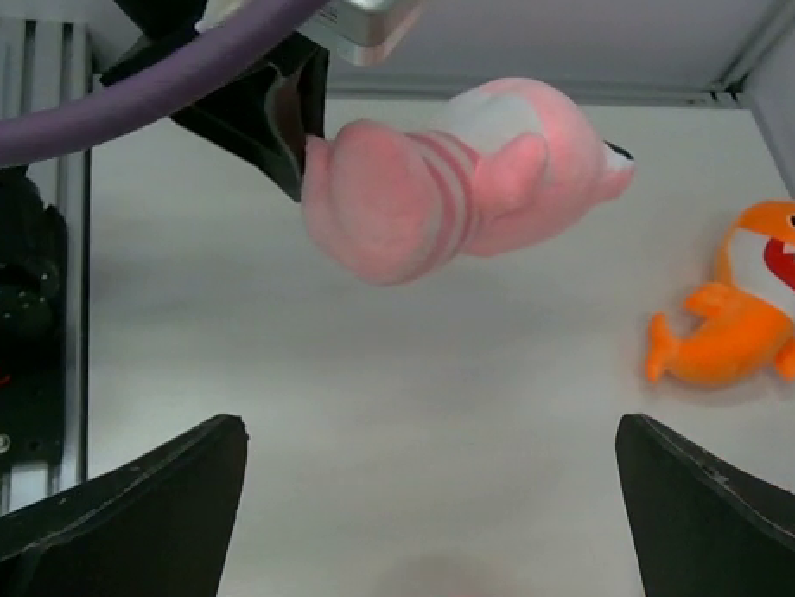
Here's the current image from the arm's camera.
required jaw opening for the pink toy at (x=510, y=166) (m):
0.080
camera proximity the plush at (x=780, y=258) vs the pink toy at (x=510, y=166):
pink toy
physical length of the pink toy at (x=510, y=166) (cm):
14.9
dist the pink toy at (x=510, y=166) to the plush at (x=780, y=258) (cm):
37.6
